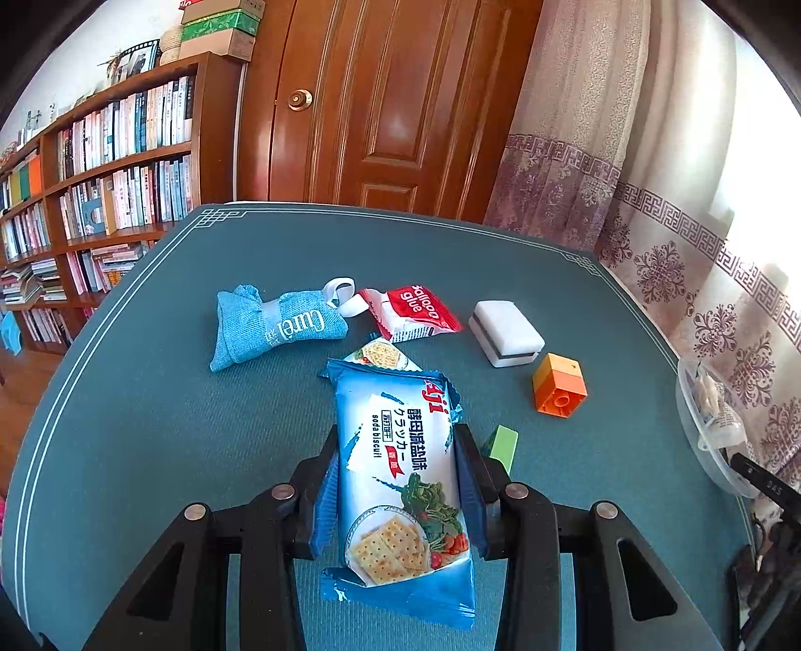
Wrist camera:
[request] From this photo, how wide is the white block at (504,333)? Use m. Digits only.
[reply] 0.07
[request] distance camera the blue cracker packet at (404,543)
Use m. Digits only.
[reply] 0.09
[request] which one closer to camera, the white block at (504,333) or the orange block at (557,383)?
[reply] orange block
